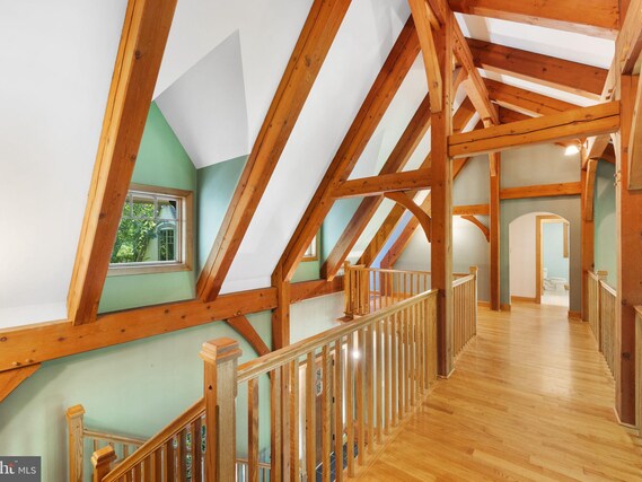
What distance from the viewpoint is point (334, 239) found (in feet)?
17.5

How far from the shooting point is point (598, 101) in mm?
3046

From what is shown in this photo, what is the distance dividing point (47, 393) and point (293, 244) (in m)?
2.83

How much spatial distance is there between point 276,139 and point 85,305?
2104mm

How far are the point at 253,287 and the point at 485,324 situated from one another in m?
3.78

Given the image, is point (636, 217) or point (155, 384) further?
point (155, 384)

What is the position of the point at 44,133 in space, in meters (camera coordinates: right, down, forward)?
(-1.60, -0.62, 1.78)

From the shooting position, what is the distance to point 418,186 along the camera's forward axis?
323cm

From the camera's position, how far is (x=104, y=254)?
2.28 metres

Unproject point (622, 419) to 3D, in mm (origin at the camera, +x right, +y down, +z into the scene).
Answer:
(2214, 1309, 2212)

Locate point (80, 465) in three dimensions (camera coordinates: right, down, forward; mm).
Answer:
(-2009, 1879, 2567)

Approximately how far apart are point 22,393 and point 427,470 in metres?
3.08

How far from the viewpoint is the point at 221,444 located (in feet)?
3.88

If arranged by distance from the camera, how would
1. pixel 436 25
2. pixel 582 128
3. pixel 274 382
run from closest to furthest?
pixel 274 382 < pixel 582 128 < pixel 436 25

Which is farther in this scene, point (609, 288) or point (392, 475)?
point (609, 288)

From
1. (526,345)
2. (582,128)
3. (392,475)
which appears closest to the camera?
(392,475)

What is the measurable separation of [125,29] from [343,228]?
157 inches

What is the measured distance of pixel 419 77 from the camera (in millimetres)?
4170

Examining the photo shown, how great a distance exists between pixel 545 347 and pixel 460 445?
103 inches

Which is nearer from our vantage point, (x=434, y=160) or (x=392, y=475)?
(x=392, y=475)

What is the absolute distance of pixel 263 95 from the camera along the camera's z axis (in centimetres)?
249

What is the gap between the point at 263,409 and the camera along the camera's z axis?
4548 mm

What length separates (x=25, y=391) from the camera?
2.46 m
